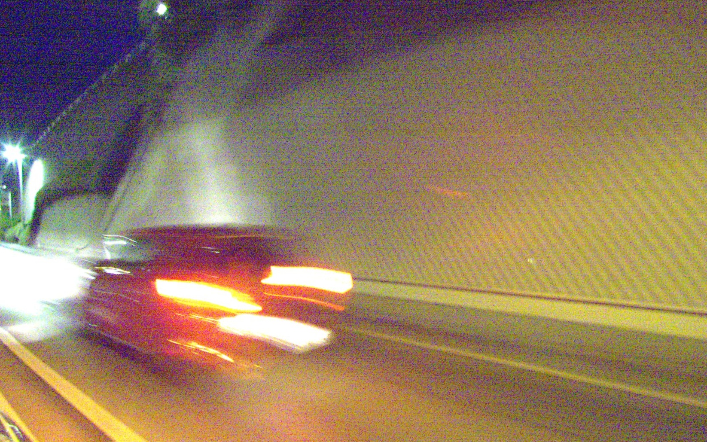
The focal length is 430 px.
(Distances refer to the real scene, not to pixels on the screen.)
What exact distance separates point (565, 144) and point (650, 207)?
3.71 ft

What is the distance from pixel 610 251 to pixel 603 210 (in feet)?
1.54

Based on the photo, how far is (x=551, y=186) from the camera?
525 centimetres

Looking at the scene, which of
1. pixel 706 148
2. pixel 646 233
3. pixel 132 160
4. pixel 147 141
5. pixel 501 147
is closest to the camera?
pixel 706 148

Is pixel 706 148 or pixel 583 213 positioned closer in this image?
pixel 706 148

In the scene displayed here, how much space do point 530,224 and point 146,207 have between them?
11.5 m

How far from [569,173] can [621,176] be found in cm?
53

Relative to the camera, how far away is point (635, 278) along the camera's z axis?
189 inches

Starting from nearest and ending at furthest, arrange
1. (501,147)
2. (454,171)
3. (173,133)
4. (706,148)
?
1. (706,148)
2. (501,147)
3. (454,171)
4. (173,133)

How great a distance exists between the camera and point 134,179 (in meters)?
13.7

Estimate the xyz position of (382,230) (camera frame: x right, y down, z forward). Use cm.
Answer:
(48, 14, 701)

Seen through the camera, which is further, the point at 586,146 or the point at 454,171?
the point at 454,171

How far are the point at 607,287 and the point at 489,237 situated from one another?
1.48 meters

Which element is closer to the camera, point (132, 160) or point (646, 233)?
point (646, 233)

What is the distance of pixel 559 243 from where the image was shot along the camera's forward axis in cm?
526

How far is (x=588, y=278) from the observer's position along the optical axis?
16.6 feet

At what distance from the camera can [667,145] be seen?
454 cm

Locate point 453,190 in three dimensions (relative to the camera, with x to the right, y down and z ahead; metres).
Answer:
(1.44, -0.43, 6.19)

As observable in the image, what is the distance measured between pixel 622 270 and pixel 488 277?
1.56 metres

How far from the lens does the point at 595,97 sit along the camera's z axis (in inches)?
195

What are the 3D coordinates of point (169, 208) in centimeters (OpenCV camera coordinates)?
(-519, -36, 1202)

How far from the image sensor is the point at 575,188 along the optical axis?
511 centimetres

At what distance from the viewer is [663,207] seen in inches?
180
